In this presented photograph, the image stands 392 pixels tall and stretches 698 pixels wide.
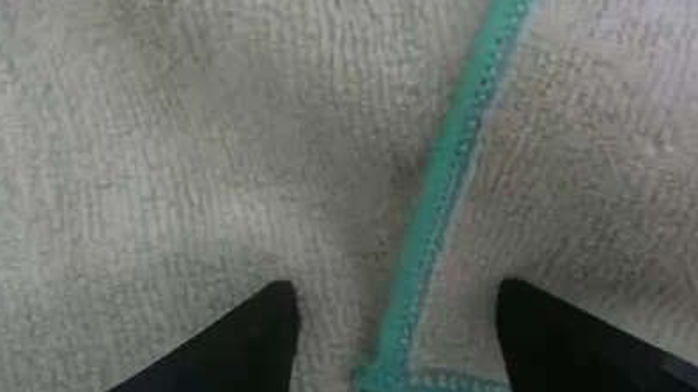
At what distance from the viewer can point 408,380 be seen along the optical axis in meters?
0.10

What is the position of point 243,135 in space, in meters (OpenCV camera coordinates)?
(-0.020, -0.011, 0.107)

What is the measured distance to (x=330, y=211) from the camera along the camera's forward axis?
10.7 centimetres

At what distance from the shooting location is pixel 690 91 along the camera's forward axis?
0.11 metres

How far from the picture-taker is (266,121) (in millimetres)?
108

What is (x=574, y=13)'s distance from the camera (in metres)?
0.11

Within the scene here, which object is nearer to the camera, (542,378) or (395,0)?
(542,378)

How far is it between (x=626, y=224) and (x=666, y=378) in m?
0.05

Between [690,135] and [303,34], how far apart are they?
0.07 meters

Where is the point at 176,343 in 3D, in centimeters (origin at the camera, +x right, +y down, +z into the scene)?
(-3.0, 2.6, 9.8)

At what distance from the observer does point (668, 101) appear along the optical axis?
0.11 metres

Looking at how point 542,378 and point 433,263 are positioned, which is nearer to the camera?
point 542,378

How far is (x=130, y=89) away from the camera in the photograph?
106 mm

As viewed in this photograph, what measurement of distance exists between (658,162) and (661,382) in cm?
5.6

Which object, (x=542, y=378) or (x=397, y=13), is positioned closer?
(x=542, y=378)

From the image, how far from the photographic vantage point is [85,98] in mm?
105

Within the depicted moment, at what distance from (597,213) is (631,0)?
41 millimetres

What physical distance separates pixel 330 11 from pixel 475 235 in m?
0.05

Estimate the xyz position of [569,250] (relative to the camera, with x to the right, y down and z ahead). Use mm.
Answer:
(42, 11, 111)

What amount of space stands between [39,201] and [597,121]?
103mm

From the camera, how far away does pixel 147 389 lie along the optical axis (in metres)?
0.06
